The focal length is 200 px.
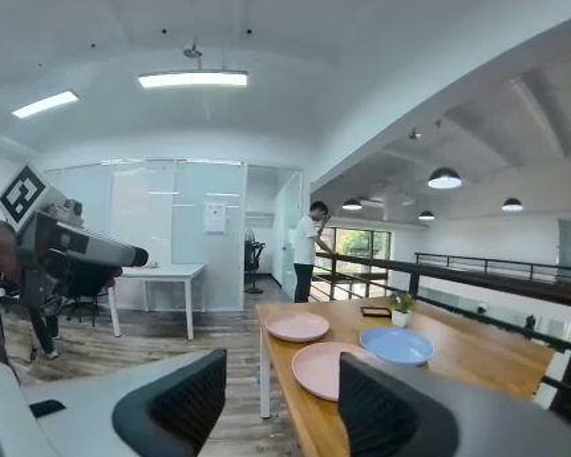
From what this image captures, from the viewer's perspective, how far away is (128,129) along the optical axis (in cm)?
262.6

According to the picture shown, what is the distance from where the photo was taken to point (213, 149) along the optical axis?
2.954m

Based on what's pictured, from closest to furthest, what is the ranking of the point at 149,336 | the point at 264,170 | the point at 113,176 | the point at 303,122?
1. the point at 149,336
2. the point at 113,176
3. the point at 303,122
4. the point at 264,170

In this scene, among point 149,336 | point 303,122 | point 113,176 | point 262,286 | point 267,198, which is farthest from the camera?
point 267,198

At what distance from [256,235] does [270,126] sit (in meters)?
2.935

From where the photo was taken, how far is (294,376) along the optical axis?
1.412 ft

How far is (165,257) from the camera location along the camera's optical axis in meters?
2.710

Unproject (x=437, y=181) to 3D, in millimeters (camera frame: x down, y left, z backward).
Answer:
(-773, -2290, -2627)

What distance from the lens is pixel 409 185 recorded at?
558.4 centimetres

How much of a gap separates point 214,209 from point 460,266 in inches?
271.53

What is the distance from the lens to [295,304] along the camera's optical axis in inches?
40.98

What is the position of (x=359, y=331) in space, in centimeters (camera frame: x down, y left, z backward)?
(40.5, -29.8, -70.7)

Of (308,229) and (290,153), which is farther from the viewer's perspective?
(290,153)

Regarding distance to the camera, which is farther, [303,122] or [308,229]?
[303,122]

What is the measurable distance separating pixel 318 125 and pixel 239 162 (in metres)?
1.457

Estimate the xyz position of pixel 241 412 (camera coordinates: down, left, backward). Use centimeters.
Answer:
(118.0, 29.1, -95.9)

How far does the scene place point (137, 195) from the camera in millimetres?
2651

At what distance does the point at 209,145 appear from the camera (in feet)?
9.650

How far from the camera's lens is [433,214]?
587.8 centimetres

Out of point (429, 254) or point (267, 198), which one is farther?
point (429, 254)

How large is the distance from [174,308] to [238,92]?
11.596ft

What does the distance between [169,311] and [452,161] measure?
6.678 meters

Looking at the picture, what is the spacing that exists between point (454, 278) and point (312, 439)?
1.188 metres
